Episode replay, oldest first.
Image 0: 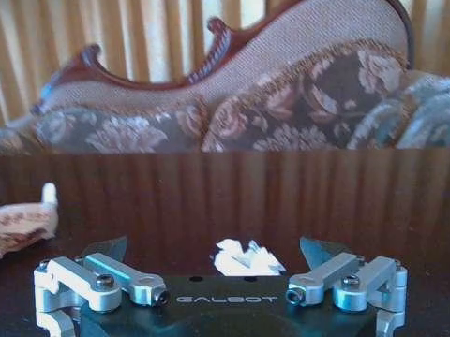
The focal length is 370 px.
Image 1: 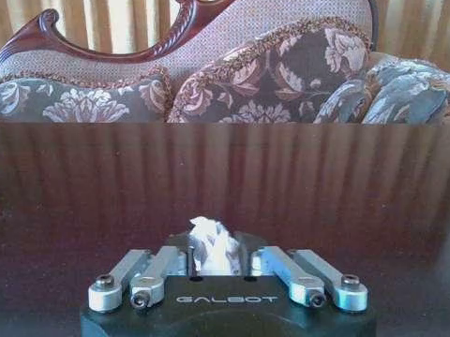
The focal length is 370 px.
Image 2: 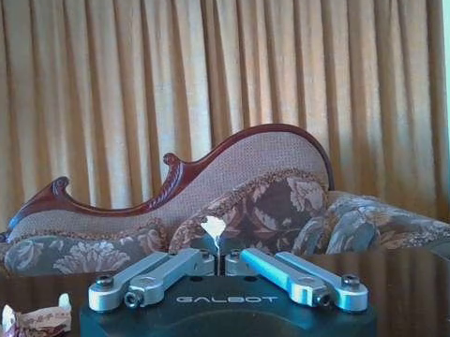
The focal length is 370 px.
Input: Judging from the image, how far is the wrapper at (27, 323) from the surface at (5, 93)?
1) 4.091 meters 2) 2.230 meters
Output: 2) 2.230 meters
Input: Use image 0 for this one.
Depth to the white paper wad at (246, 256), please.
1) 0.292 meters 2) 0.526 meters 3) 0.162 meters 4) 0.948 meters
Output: 1) 0.292 meters
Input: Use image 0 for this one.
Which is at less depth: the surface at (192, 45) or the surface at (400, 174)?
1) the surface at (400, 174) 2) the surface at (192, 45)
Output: 1) the surface at (400, 174)
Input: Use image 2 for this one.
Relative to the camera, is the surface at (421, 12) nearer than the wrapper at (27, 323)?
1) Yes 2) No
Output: 2) No
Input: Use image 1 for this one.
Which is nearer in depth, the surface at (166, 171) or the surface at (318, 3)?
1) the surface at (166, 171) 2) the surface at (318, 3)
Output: 1) the surface at (166, 171)
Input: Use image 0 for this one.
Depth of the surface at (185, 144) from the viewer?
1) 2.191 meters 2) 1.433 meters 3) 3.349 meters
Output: 2) 1.433 meters
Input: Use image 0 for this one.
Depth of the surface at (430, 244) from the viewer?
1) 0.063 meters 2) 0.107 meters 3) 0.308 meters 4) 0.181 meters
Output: 3) 0.308 meters
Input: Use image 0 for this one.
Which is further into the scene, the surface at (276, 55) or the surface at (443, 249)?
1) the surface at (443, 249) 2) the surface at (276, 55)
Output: 2) the surface at (276, 55)
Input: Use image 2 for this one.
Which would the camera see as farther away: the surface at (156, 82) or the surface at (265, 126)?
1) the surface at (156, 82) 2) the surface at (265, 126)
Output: 1) the surface at (156, 82)
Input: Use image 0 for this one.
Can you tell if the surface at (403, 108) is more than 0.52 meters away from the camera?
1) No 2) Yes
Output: 2) Yes
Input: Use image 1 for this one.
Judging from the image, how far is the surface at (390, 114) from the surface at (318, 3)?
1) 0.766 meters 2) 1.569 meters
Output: 1) 0.766 meters
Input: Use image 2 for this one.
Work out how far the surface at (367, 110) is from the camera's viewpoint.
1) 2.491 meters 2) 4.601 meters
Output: 1) 2.491 meters
